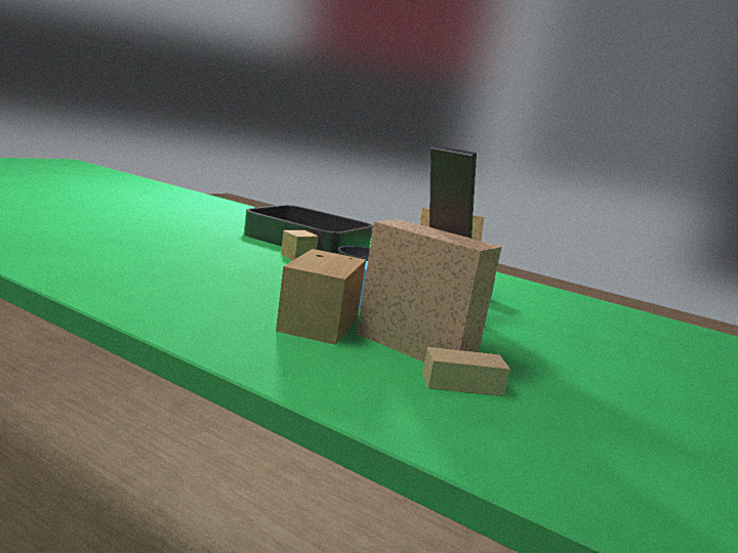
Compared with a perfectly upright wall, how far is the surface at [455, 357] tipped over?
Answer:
roughly 89 degrees
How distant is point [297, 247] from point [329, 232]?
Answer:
roughly 6.9 centimetres
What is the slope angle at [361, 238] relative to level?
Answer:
roughly 90 degrees
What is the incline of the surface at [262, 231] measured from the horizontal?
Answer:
roughly 90 degrees
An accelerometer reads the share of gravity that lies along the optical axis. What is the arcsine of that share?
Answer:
roughly 15 degrees
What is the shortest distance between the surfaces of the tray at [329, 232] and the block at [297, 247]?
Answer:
roughly 0.9 centimetres
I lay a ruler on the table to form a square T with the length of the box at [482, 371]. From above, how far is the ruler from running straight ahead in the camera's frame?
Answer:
roughly 5 degrees
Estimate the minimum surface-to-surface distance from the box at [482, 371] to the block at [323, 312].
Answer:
roughly 9.8 centimetres
